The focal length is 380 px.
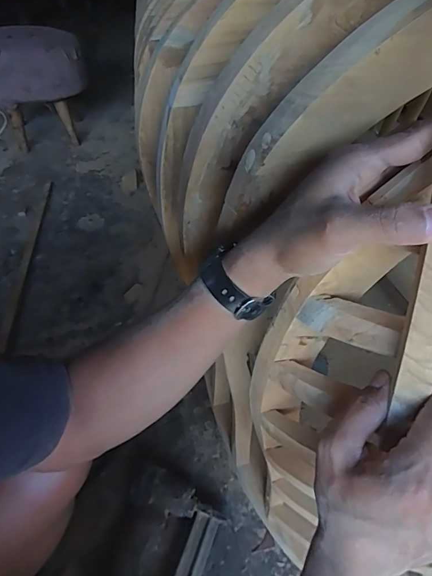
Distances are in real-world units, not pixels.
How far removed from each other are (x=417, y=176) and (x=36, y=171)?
5.073ft

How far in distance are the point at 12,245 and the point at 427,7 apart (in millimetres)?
1219

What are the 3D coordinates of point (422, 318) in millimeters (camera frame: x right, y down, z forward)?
(126, 17, 230)

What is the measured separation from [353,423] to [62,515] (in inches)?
12.20

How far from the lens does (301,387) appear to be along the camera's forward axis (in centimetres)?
33.1

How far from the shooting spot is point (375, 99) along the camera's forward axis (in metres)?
0.27

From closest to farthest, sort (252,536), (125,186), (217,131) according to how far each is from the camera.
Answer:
(217,131) < (252,536) < (125,186)

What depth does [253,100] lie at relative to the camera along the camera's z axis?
0.33 metres

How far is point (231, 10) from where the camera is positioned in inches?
12.88

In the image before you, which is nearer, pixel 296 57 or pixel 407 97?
pixel 407 97

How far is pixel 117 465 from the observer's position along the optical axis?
80.8cm

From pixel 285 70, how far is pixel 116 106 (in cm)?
164.0

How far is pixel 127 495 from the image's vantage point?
73.9 cm

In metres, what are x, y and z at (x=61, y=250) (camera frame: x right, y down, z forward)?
(-0.464, -0.125, 1.180)

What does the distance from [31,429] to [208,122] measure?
29.0 centimetres

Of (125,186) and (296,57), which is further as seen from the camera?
(125,186)

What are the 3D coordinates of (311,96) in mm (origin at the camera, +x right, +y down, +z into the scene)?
(73, -147, 264)

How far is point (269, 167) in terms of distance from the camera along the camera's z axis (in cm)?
29.9

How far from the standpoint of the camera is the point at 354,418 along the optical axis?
10.83 inches

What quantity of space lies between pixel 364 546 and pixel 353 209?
20.2 cm

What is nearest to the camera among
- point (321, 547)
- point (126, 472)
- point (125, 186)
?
point (321, 547)

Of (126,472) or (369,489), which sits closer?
(369,489)

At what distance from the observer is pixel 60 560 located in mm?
706
